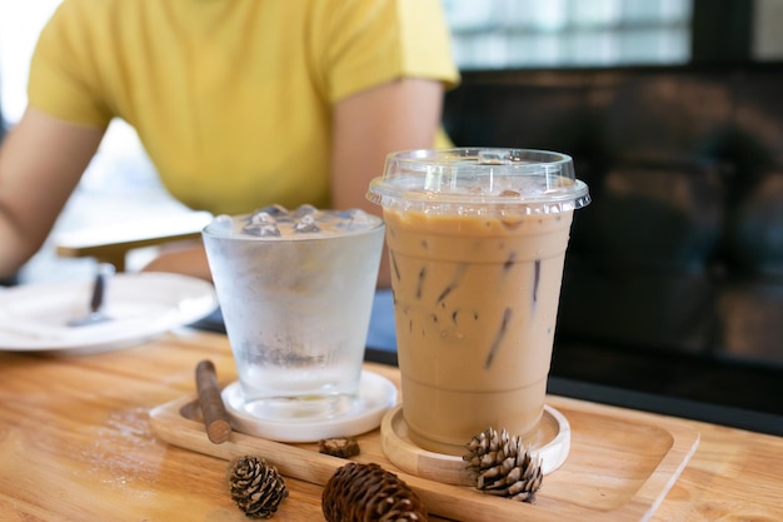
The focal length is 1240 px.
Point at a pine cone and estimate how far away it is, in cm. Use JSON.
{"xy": [504, 466], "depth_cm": 57.4}
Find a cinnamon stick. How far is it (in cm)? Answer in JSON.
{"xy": [212, 403], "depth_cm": 68.1}
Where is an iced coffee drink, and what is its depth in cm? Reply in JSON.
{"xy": [474, 284], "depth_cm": 58.4}
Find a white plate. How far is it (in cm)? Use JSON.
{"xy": [317, 427], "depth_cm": 65.1}
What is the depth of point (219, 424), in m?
0.646
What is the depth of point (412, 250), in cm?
59.6
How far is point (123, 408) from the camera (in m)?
0.724
